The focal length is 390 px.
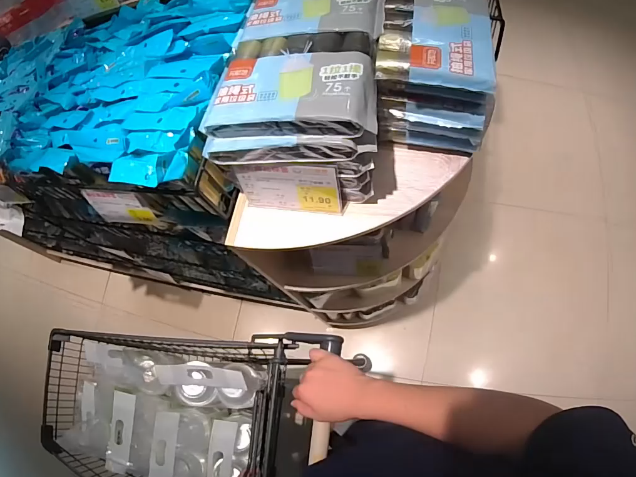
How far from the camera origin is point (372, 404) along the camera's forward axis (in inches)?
17.80

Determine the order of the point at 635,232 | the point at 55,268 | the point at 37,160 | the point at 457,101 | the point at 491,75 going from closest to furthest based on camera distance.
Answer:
the point at 491,75
the point at 457,101
the point at 37,160
the point at 635,232
the point at 55,268

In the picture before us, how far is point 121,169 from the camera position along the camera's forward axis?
470mm

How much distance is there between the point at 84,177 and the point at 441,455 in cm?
67.8

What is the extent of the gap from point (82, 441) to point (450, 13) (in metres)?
1.20

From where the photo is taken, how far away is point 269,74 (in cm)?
44.7

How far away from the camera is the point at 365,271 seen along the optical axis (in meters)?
0.82

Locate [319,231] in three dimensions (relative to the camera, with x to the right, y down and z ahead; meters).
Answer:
(0.002, -0.010, 0.562)

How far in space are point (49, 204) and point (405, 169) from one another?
0.96 meters

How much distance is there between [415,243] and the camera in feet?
2.73

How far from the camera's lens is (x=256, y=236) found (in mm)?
572

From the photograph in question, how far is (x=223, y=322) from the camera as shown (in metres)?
1.54

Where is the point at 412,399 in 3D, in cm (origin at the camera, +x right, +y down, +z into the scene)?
(11.5, 19.6, 43.0)

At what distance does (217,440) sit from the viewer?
0.77 metres

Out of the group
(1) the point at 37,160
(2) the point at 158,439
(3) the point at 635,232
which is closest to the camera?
(1) the point at 37,160

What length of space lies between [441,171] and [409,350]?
3.354ft

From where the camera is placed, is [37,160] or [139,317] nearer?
[37,160]

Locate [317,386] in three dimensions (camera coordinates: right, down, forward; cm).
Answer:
(-0.2, 19.7, 49.0)

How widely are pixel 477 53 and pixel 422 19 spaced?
8.8 cm

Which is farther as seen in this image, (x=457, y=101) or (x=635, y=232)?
(x=635, y=232)

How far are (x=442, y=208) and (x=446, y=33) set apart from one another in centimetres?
45.5

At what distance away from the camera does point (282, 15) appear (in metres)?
0.49

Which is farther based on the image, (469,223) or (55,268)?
(55,268)
